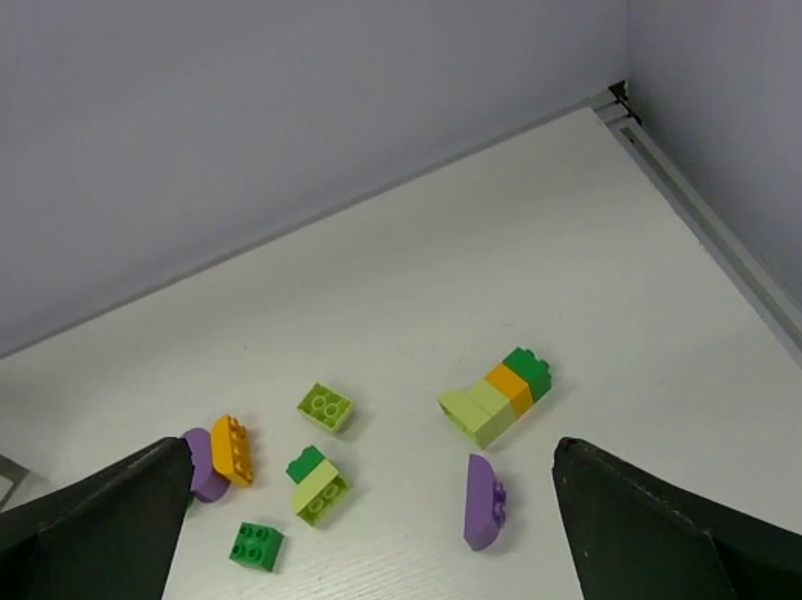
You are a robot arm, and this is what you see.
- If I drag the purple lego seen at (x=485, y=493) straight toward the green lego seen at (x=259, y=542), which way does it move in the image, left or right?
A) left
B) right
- A)
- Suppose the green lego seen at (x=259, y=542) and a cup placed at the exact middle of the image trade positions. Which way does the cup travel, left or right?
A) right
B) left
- B)
